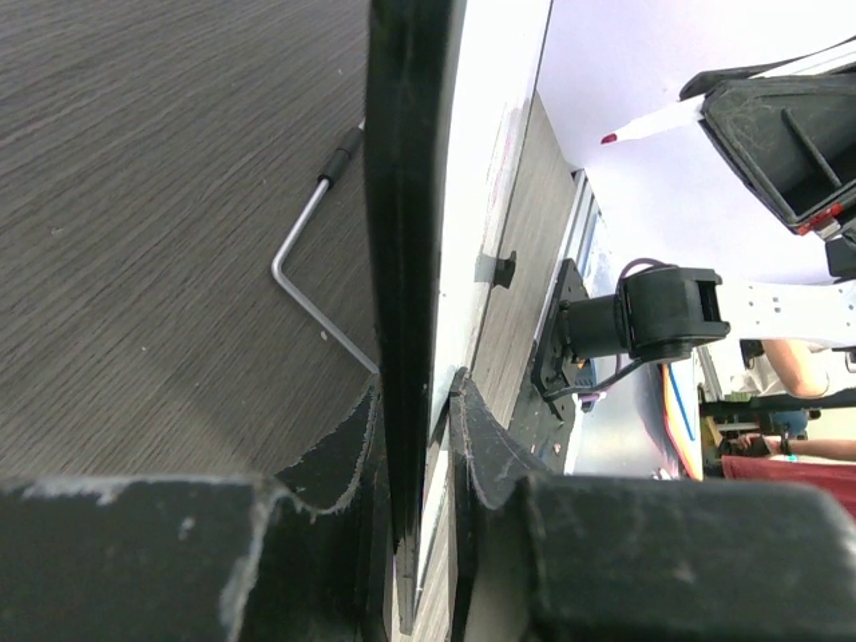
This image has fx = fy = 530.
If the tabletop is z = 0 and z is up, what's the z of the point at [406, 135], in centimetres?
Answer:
17.1
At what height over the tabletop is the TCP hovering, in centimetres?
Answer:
11.2
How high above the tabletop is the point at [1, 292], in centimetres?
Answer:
0.0
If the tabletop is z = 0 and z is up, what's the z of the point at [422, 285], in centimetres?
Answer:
16.3
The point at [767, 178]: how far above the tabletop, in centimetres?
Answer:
20.5
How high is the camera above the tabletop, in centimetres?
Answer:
20.1
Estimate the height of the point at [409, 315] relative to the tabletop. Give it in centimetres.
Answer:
16.0
